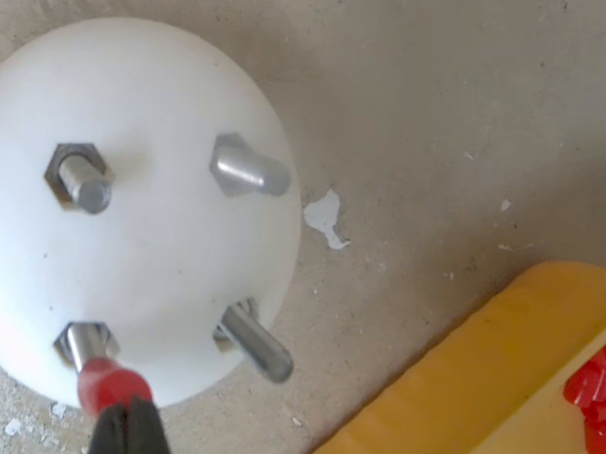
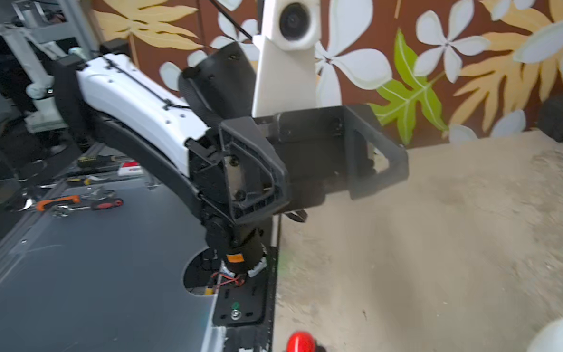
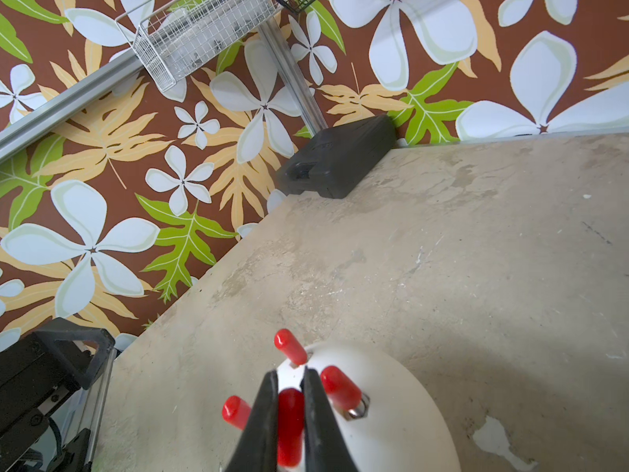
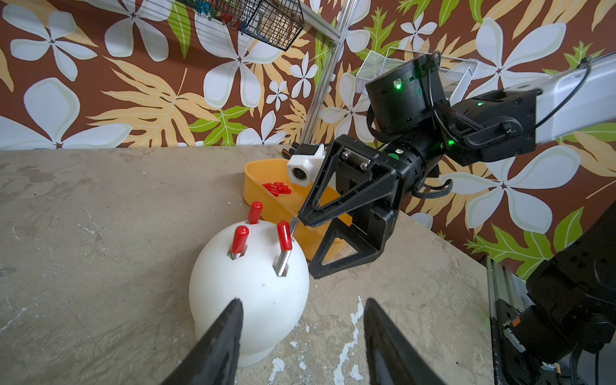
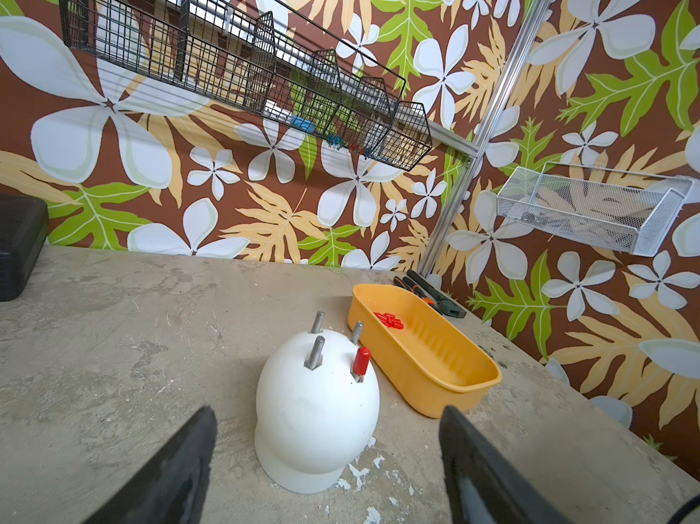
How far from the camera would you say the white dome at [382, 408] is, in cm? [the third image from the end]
Approx. 12.7cm.
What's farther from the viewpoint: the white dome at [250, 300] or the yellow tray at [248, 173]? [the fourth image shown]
The yellow tray.
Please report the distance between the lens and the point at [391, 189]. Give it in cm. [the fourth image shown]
Approx. 17.2cm.
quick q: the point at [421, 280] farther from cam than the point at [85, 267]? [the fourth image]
Yes.
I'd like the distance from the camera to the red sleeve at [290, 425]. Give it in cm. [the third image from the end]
Approx. 7.9cm.
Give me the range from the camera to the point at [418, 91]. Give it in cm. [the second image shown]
Approx. 66.3cm.
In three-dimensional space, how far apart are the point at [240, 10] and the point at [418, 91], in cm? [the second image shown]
Approx. 38.5cm.
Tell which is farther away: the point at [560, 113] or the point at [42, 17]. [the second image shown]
The point at [42, 17].
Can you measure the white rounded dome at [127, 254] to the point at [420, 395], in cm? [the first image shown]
Approx. 21.5cm.
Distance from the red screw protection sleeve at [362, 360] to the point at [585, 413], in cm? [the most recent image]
Approx. 56.3cm.
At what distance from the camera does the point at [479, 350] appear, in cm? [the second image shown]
Approx. 34.1cm.
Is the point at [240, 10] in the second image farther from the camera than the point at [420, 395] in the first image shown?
Yes.
